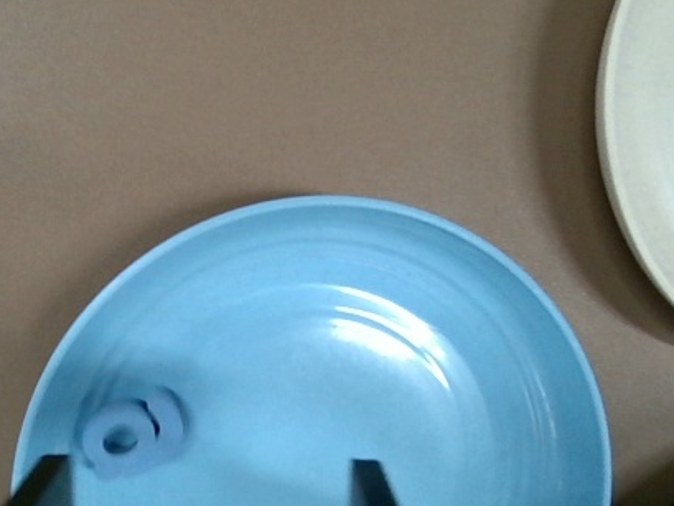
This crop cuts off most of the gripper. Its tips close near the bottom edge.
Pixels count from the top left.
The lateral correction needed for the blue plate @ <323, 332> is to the right.
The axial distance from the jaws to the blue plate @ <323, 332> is 6.0 cm.
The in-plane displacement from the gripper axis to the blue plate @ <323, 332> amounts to 3.5 cm right and 3.3 cm up.
